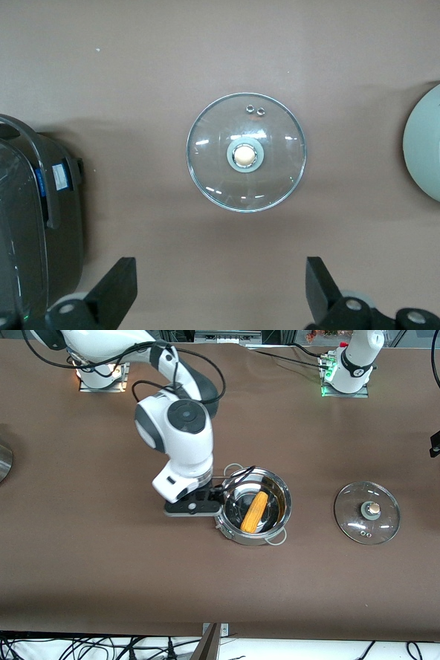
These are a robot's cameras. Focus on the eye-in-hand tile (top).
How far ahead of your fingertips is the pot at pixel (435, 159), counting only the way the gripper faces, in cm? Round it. 29
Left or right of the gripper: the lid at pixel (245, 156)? right
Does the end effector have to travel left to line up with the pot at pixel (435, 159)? no
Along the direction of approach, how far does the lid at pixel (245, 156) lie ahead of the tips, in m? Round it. 0.36
